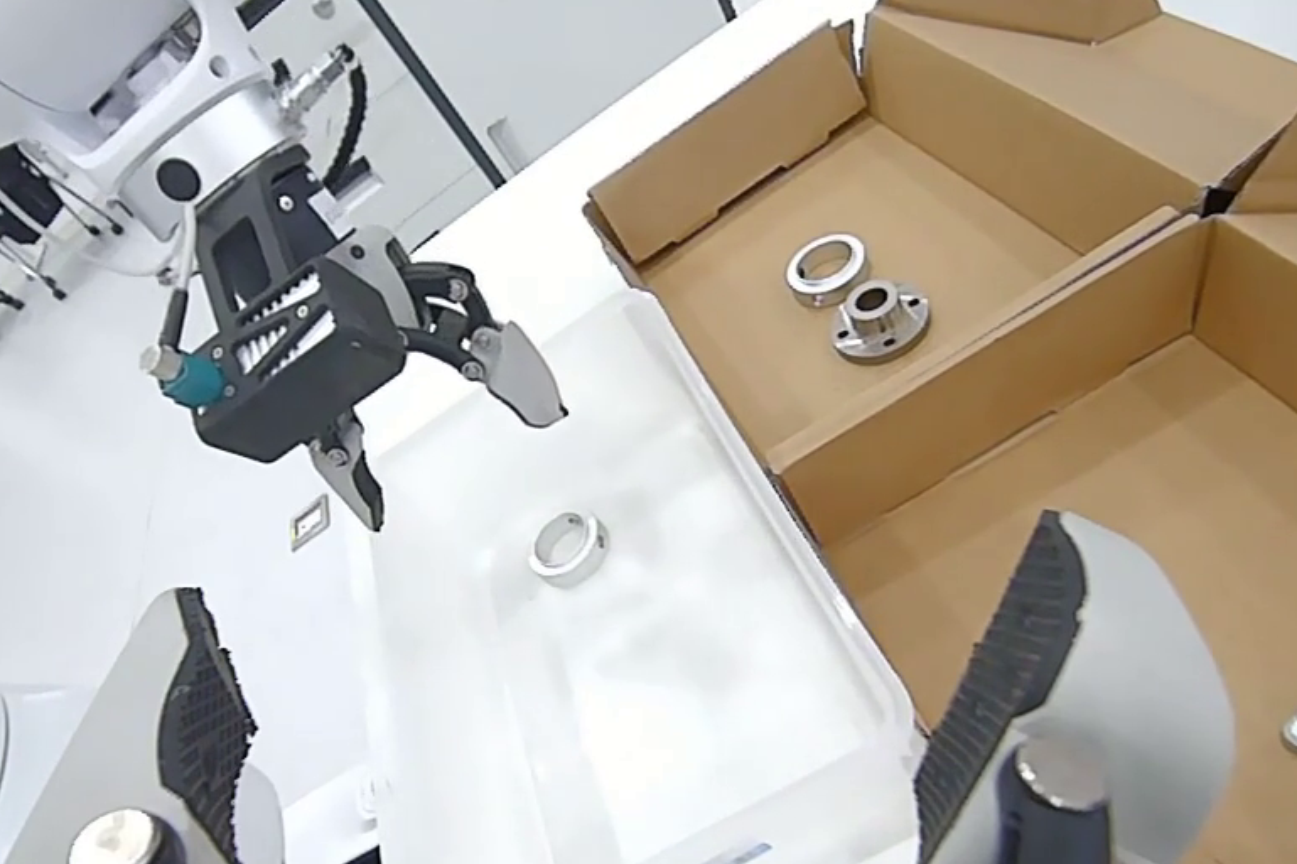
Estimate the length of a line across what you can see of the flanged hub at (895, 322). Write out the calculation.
Real size ≈ 5.4 cm
Endpoints: (834, 322), (930, 322)
Size in the image = 930 - 834 = 96 px
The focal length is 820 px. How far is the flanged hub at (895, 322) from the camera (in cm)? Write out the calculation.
Distance from the camera = focal length · real size / size in the image = 820 · 5.4 / 96 = 46.1 cm
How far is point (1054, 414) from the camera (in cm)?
38.5
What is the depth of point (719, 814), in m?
0.365
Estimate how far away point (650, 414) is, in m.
0.507
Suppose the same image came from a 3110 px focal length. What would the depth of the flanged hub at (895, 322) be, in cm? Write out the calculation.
Distance from the camera = focal length · real size / size in the image = 3110 · 5.4 / 96 = 174.9 cm
